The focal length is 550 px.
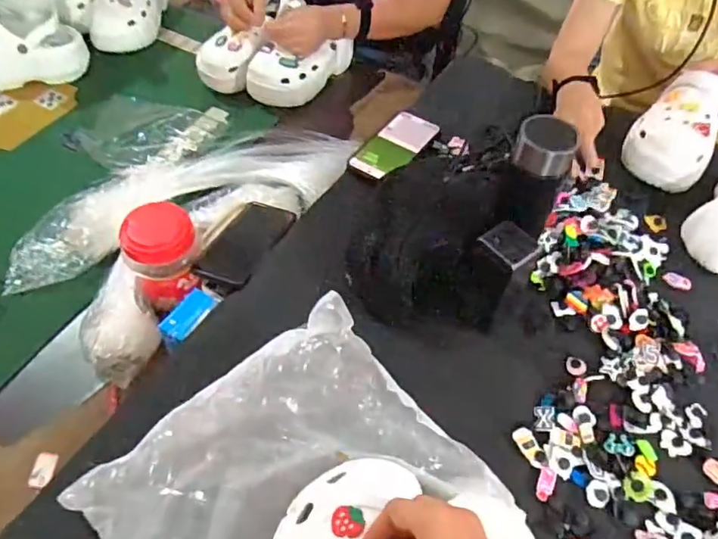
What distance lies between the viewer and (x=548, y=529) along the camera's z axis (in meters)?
0.51

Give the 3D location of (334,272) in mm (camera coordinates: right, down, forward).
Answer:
(-30, 4, 665)

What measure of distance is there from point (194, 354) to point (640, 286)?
0.54m

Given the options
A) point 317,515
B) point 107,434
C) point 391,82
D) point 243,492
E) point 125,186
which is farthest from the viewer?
point 391,82

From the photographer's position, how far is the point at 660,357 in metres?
0.62

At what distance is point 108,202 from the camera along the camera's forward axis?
82.5cm

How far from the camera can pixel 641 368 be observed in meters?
0.61

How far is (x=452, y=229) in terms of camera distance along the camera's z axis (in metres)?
0.67

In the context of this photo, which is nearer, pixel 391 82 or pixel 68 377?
pixel 68 377

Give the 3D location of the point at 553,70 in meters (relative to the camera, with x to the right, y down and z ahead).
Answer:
(0.340, -0.348, 0.959)

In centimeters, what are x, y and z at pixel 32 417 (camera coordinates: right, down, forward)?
(-43.9, 19.9, 75.3)

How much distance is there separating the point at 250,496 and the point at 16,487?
0.33 metres

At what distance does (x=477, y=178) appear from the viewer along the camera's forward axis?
28.63 inches

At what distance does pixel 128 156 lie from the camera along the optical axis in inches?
36.20

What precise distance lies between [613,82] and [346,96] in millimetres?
526

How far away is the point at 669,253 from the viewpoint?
720 mm

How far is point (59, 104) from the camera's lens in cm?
100.0

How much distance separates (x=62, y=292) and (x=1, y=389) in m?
0.15

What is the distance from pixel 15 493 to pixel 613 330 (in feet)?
2.33

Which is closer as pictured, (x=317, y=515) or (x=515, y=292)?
(x=317, y=515)

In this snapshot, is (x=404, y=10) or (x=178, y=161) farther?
(x=404, y=10)

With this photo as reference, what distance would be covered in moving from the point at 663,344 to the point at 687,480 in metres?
0.15

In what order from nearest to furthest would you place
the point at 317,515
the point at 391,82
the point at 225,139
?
the point at 317,515, the point at 225,139, the point at 391,82
